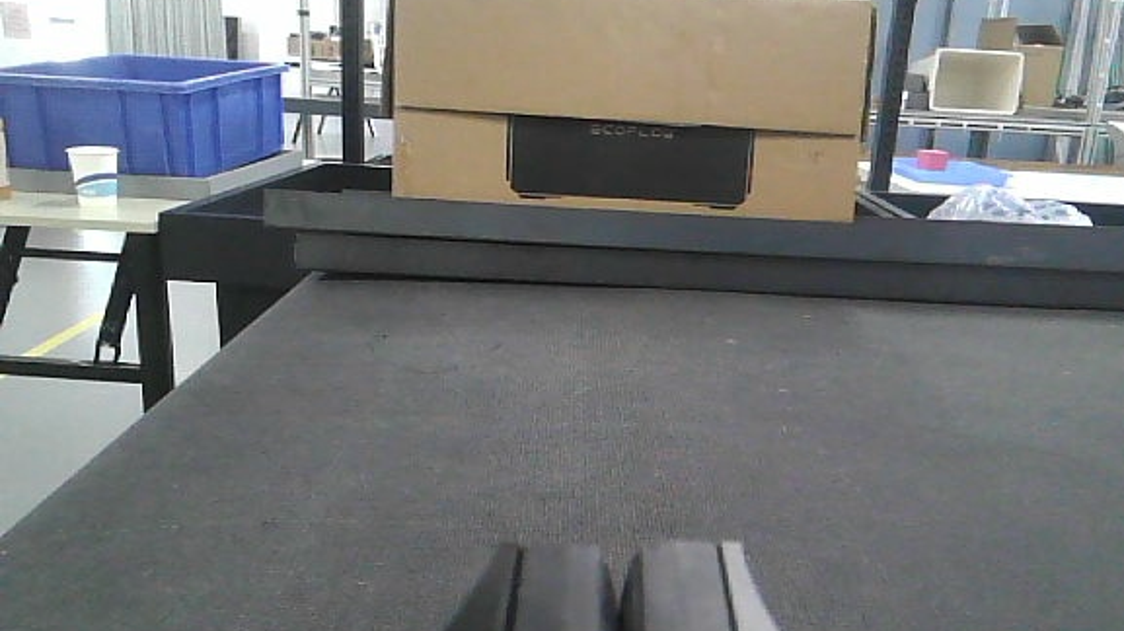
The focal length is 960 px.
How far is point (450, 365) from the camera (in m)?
0.704
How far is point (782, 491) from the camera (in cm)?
52.9
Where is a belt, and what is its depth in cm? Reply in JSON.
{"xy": [780, 415], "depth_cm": 63.9}
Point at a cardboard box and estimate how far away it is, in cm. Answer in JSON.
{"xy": [628, 94], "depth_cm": 91.8}
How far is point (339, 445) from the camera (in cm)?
56.1
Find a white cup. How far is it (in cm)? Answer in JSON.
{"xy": [90, 172], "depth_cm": 136.5}
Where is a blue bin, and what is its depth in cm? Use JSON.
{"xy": [143, 113], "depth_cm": 143.5}
